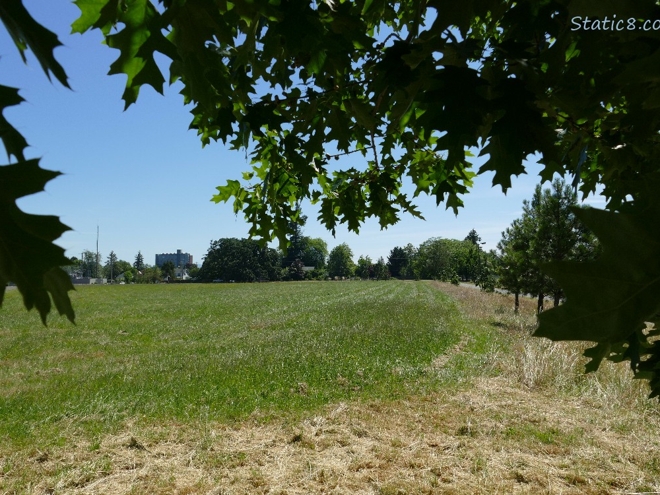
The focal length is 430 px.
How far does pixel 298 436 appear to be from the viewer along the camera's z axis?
233 inches

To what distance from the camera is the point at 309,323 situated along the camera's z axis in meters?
19.5

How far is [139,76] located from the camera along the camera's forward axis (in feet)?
4.32

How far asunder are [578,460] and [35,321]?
21.5 m

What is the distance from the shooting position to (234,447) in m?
5.61

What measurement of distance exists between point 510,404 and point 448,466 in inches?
108

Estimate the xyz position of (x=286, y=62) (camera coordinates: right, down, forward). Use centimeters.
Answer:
(-29, -123, 284)

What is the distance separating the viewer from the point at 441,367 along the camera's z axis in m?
9.91

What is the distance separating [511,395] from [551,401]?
0.64 meters

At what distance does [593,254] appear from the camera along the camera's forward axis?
1720 centimetres

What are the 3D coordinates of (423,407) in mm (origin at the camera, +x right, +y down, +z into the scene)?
(1555, 2667, 7155)

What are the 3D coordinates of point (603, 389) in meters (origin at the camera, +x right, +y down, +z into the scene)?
(5.11, 2.64, 8.07)

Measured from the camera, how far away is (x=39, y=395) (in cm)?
807

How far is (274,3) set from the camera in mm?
1657

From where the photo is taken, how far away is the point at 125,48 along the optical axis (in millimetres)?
1237

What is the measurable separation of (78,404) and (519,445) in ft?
22.9

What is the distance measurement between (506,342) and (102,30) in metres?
14.1

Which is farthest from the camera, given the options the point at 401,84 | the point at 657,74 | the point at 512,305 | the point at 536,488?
the point at 512,305

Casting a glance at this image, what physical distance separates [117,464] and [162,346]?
9.48 m

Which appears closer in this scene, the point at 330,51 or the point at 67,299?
the point at 67,299

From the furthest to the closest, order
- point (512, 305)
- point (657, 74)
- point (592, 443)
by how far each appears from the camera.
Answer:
point (512, 305) → point (592, 443) → point (657, 74)

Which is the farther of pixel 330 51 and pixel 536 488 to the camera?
pixel 536 488

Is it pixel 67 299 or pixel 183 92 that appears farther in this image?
pixel 183 92
